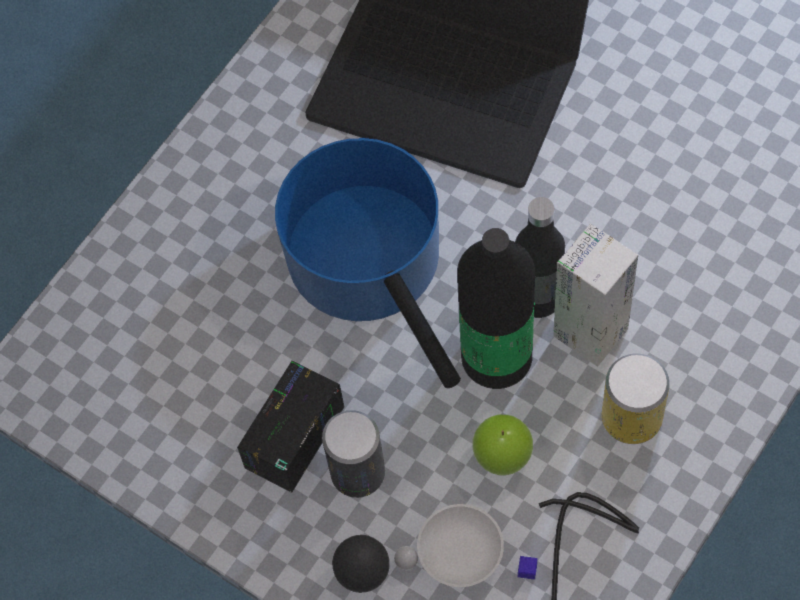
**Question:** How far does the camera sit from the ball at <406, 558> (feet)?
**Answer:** 7.3

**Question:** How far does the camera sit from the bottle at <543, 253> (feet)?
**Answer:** 7.3

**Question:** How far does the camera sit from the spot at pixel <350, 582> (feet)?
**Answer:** 7.2

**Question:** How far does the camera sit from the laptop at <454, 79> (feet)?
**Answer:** 8.2

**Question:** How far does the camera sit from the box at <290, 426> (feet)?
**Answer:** 7.4

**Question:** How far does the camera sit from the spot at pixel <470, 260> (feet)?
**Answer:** 6.9

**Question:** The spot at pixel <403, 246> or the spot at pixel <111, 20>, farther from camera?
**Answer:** spot at pixel <111, 20>

